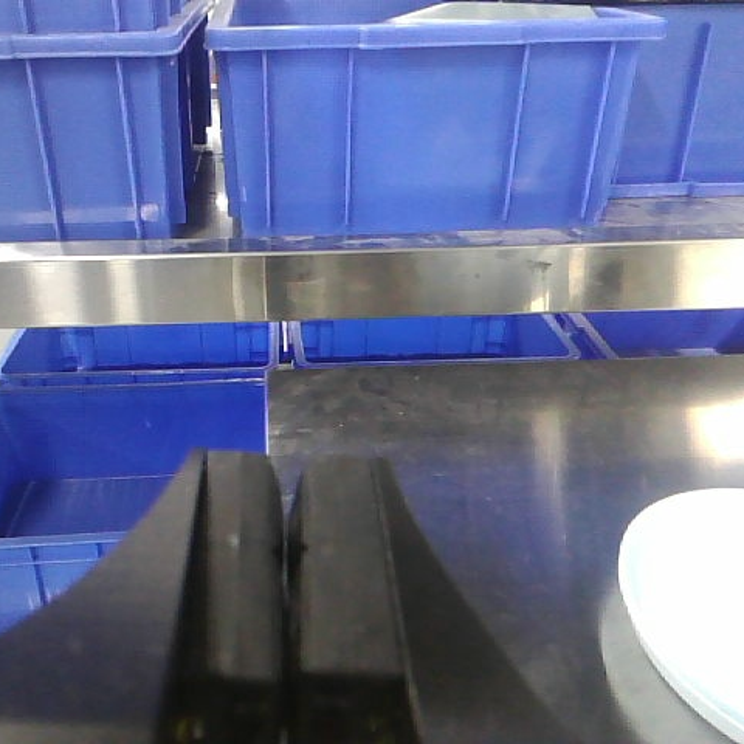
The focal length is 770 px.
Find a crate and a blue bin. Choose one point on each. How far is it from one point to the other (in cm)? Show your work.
Crate: at (458, 124), depth ≈ 61.3 cm
Blue bin: at (109, 355), depth ≈ 143.1 cm
Difference across the image ≈ 48.7 cm
Depth difference = 143.1 − 61.3 = 81.8 cm
Total distance = √(difference across the image² + depth difference²) = √(48.7² + 81.8²) = 95.2 cm
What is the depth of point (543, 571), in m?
0.43
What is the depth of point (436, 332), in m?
1.41
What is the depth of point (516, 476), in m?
0.50
